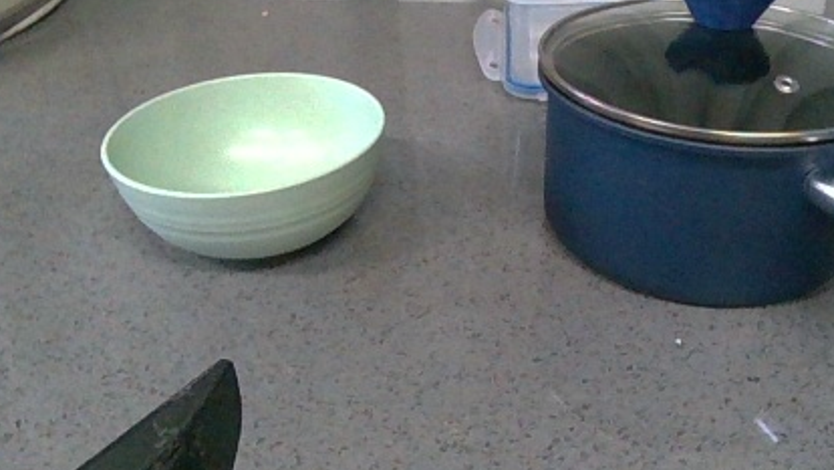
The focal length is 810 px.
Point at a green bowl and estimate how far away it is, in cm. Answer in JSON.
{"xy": [252, 164], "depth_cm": 45.0}
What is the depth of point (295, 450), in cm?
29.3
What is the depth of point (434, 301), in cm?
36.9
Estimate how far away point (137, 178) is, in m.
0.388
